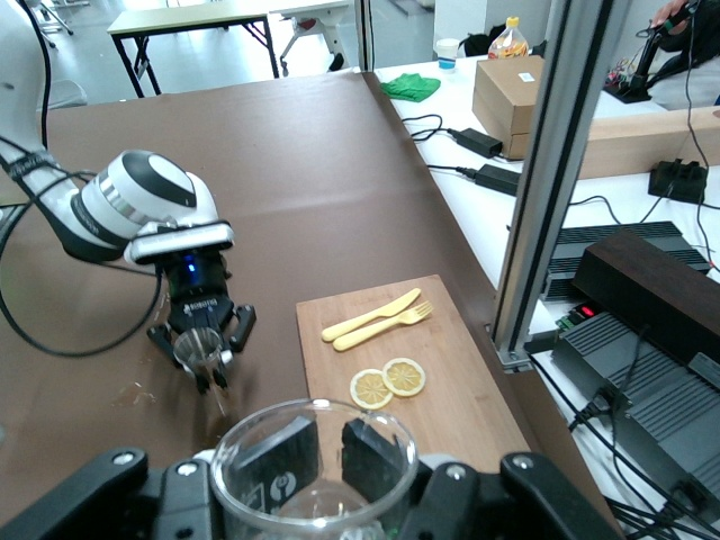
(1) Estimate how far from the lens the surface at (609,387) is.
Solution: 52.3 cm.
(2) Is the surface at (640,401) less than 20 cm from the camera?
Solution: No.
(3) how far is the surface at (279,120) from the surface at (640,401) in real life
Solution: 107.7 cm.
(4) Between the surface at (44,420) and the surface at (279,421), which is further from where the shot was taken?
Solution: The surface at (44,420).
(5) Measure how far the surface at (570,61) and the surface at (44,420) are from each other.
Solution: 74.7 cm.
